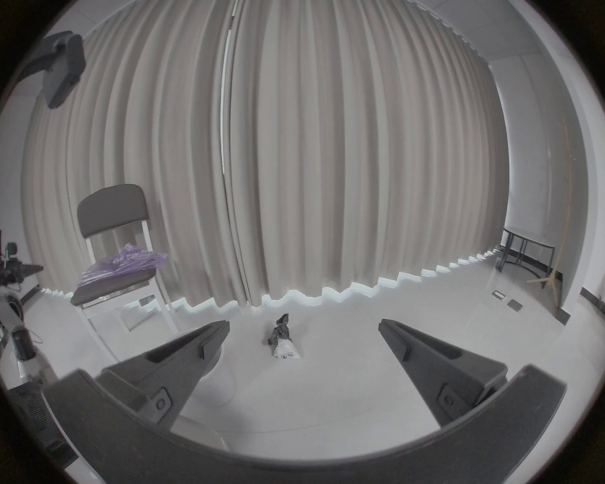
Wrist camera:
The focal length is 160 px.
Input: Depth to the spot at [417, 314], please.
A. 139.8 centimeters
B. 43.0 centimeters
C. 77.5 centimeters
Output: C.
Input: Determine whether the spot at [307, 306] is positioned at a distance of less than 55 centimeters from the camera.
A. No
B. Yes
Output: A.
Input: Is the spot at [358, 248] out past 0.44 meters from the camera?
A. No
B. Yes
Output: B.
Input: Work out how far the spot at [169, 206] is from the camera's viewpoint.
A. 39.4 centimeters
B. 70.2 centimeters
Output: B.
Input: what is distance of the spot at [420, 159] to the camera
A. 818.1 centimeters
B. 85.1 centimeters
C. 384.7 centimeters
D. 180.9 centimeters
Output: B.
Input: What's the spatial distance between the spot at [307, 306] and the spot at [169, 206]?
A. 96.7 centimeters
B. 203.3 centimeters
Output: A.
